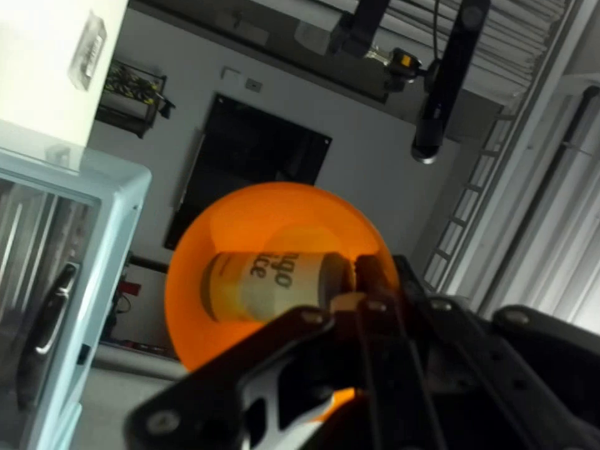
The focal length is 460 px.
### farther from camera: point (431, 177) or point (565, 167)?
point (431, 177)

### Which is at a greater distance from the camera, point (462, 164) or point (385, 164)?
point (385, 164)

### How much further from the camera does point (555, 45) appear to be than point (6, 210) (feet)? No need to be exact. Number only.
6

